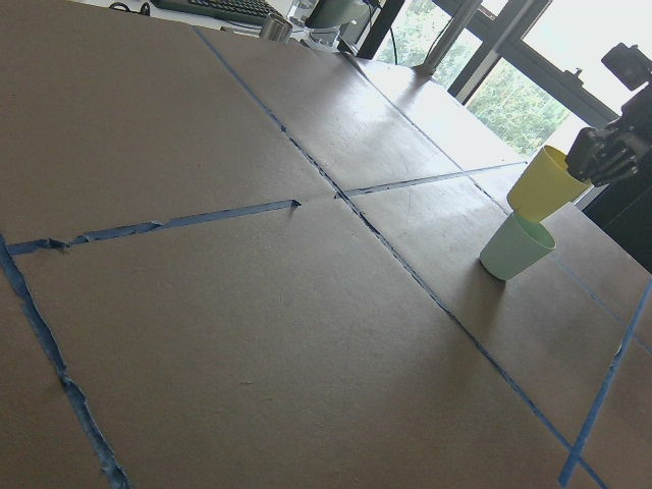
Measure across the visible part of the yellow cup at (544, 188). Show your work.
Physical size ≈ 6.4 cm
Edge pixels: (526, 168), (560, 206)
Size in pixels = √((560 − 526)² + (206 − 168)²) = 51 px
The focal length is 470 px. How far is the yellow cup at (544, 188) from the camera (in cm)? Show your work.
Distance from the camera = focal length × physical size / size in pixels = 470 × 6.4 / 51 = 59.0 cm
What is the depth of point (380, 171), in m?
0.74
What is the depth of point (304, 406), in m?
0.37
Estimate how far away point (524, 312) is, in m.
0.65
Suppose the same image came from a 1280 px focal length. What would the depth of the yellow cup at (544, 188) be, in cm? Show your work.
Distance from the camera = focal length × physical size / size in pixels = 1280 × 6.4 / 51 = 160.6 cm
